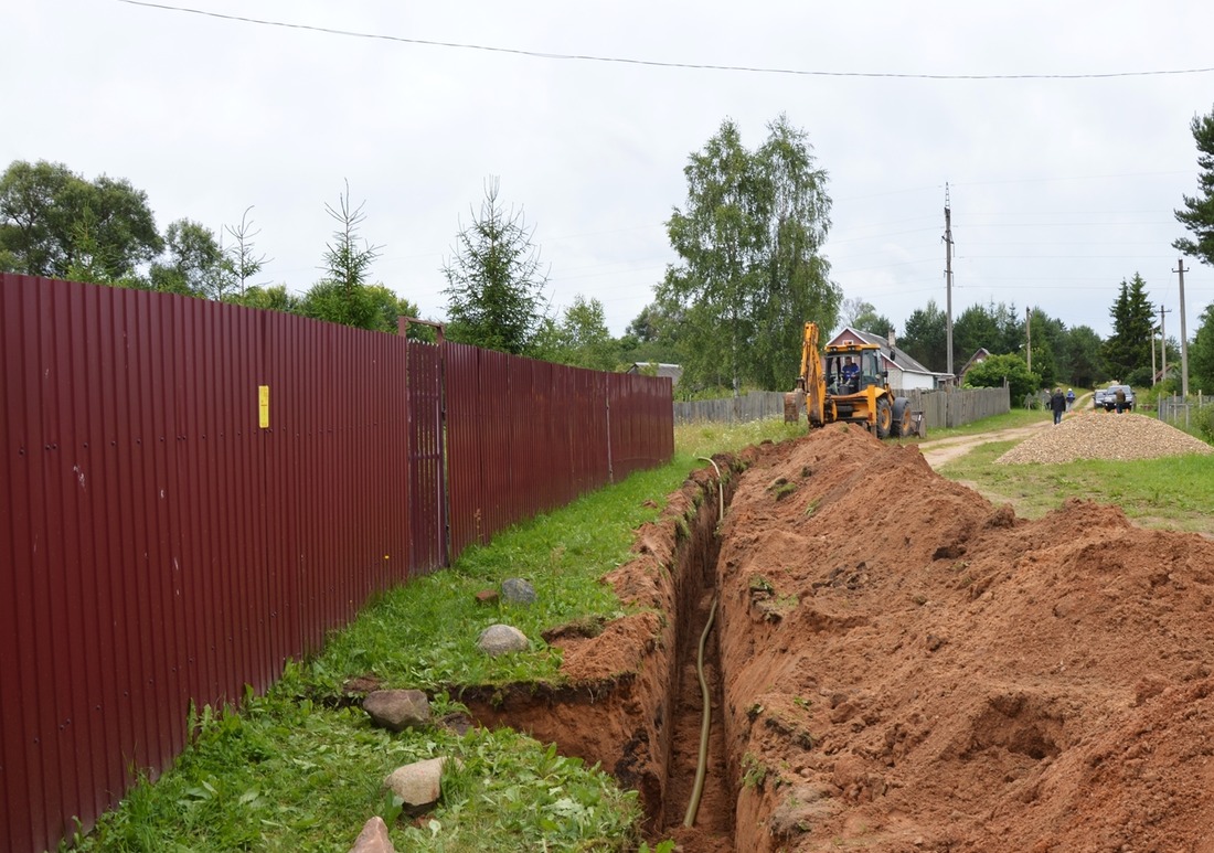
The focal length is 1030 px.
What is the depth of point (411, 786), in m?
4.613
